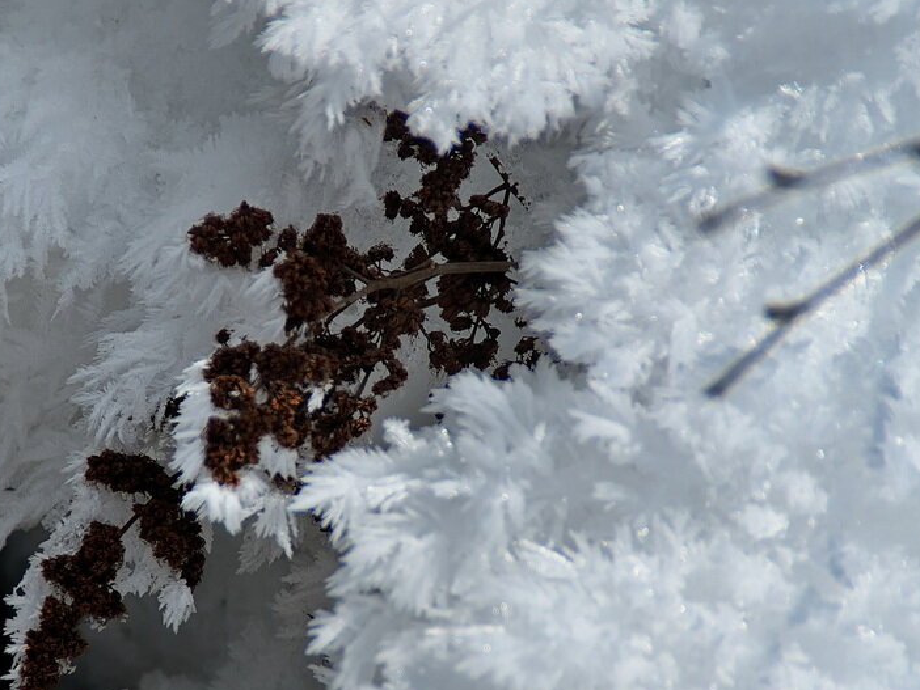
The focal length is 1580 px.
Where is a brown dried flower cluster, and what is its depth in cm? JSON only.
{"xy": [291, 373], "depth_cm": 20.6}
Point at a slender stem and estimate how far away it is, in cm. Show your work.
Location: (418, 278)
Edges: (325, 317), (509, 261)
Apparent size = √((509 - 325)² + (317 - 261)²) = 192 px
True size ≈ 2.7 cm
Depth = focal length · true size / apparent size = 1580 · 2.7 / 192 = 22.2 cm
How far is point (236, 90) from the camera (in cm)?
24.2
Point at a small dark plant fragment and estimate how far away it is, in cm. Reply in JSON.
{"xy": [101, 570], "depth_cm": 22.6}
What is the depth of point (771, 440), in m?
0.199
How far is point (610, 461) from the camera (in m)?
0.201
